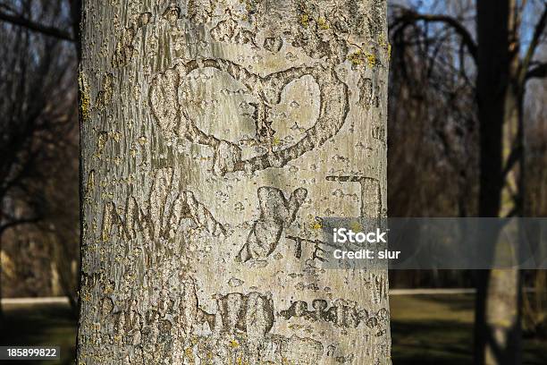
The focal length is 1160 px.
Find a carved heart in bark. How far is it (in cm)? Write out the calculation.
Position in the image: (265, 98)
Edges: (151, 107), (346, 113)
Size in the image = sqrt((346 - 151)^2 + (113 - 107)^2) = 195 px
Physical size ≈ 23.0 cm
Distance = focal length * physical size / size in the image = 1160 * 23.0 / 195 = 136.8 cm
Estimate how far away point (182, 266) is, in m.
1.348
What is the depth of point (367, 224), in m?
1.413
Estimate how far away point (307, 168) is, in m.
1.374
